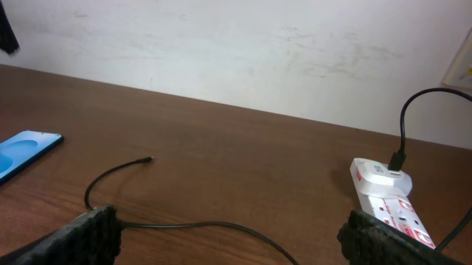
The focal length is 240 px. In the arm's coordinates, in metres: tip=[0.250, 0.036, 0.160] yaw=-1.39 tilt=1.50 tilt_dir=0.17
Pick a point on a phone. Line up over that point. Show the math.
Phone: pixel (26, 146)
Spot straight below the gripper: below the image
Error right in the image: about -0.320 m
Error up in the image: about 0.254 m
Image right, in the arm's axes = (cos(yaw), sin(yaw)) = (cos(-1.39), sin(-1.39)) = (0.180, -0.984)
Image up, in the arm's axes = (-sin(yaw), cos(yaw)) = (0.984, 0.180)
Move = error right * image right + error up * image up = -0.320 * (0.180, -0.984) + 0.254 * (0.984, 0.180) = (0.192, 0.361) m
Goal = tip + move = (0.250, 0.036) + (0.192, 0.361) = (0.442, 0.397) m
Length of the move = sqrt(0.192^2 + 0.361^2) = 0.409 m
Lined up already (within 0.02 m)? 0.409 >= 0.02, so no
